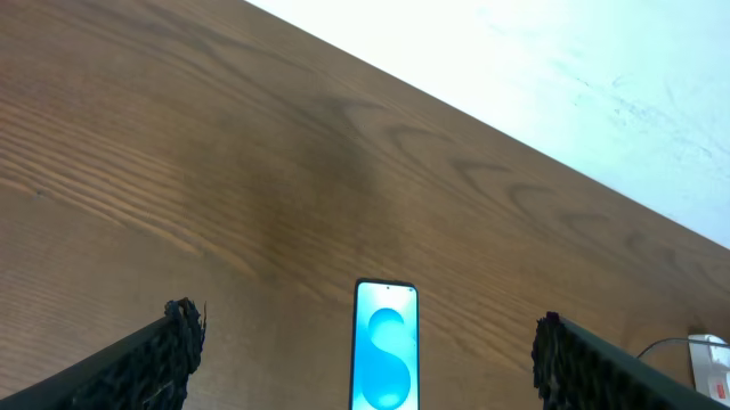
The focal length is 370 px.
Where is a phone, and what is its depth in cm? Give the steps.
Position in the image: (383, 366)
Opposite edges: (353, 344), (418, 344)
Apparent size = 418 - 353 = 65 px
True size ≈ 7.4 cm
Distance from the camera = focal length * true size / apparent size = 370 * 7.4 / 65 = 42.1 cm
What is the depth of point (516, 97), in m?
0.538
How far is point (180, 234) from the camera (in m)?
0.376
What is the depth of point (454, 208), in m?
0.510
